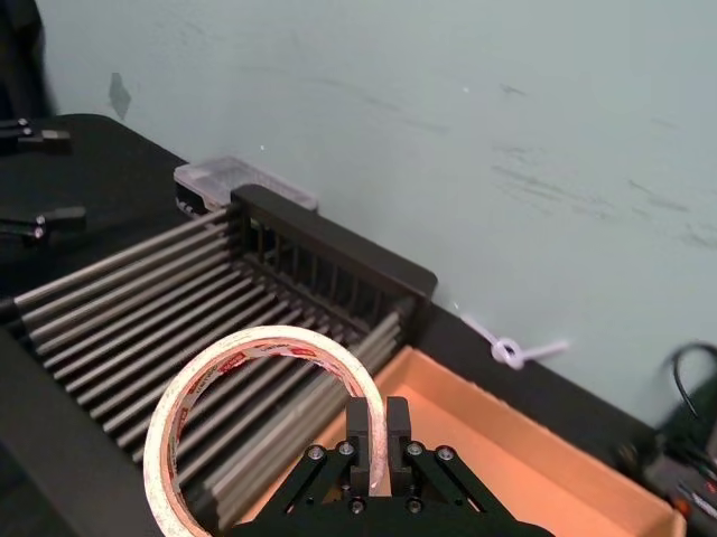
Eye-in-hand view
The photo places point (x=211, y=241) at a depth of 16.3 in.
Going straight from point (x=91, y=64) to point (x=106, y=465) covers 30.4 in.
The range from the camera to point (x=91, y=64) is 28.9 in.
